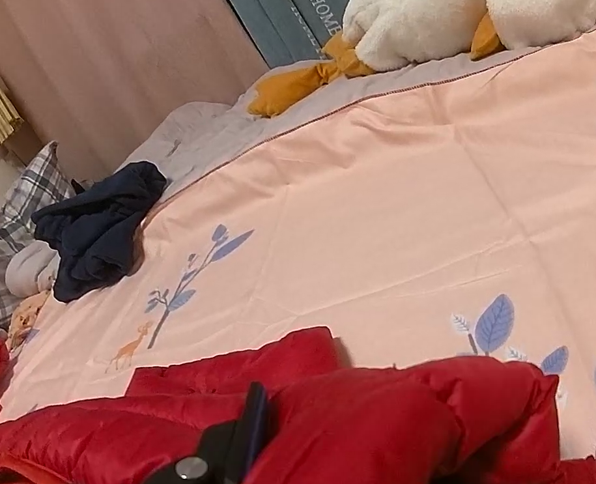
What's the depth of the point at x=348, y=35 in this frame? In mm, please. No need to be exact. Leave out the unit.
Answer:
669
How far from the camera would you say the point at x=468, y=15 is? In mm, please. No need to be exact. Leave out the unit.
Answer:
499
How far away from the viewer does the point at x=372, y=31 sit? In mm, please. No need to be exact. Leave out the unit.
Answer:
582
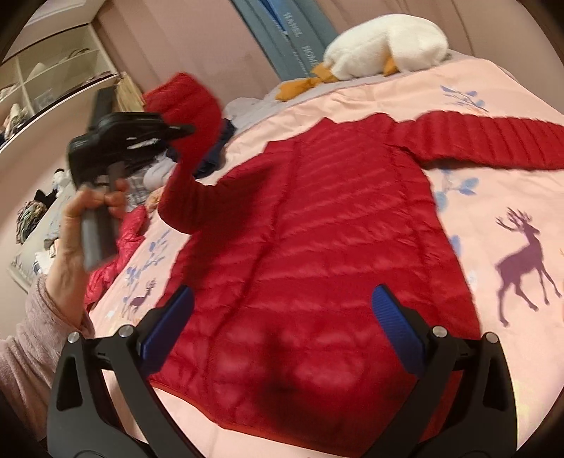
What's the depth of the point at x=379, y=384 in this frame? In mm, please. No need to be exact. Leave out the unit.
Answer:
96
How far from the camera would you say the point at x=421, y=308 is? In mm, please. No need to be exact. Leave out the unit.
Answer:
124
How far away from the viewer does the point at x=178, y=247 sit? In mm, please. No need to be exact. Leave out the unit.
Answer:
460
